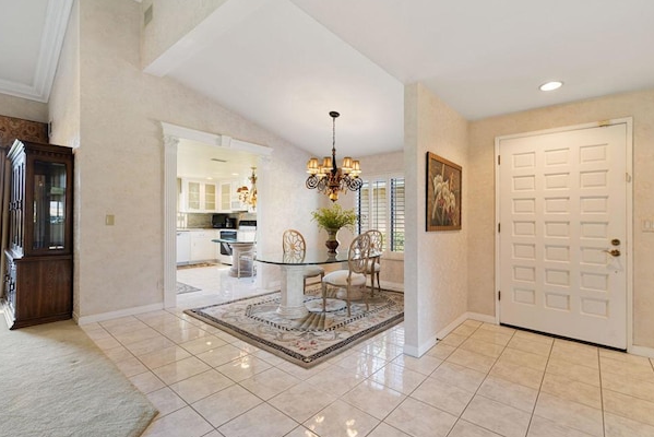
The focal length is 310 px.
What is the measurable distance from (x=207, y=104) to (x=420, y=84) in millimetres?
3263

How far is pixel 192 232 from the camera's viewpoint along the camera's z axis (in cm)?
847

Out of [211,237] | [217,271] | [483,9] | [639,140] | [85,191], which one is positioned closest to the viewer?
[483,9]

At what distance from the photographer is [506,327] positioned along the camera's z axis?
346 cm

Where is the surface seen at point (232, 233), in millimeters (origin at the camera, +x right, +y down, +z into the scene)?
(-2609, 413, 8571)

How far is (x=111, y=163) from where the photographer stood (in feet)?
12.4

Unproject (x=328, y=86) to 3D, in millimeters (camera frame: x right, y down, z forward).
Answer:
(18, -1610, 3802)

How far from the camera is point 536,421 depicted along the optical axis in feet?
6.04

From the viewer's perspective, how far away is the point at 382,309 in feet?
13.5

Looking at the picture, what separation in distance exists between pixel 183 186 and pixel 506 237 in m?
8.19

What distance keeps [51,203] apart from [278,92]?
10.1 feet

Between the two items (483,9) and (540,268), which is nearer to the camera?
(483,9)

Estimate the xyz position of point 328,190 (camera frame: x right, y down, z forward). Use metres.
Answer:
(0.02, -0.38, 4.25)

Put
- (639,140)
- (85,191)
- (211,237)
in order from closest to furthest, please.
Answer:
(639,140) → (85,191) → (211,237)

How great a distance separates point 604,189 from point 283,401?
3450mm

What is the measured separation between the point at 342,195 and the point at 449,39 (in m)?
4.14

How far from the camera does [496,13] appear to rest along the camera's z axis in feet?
6.29

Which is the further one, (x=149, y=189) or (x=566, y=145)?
(x=149, y=189)

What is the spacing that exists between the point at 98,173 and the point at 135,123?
77cm

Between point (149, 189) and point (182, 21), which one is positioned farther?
point (149, 189)

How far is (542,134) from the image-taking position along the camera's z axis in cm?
325

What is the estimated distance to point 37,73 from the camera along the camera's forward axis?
4840 mm

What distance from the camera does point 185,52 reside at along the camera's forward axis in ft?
11.6
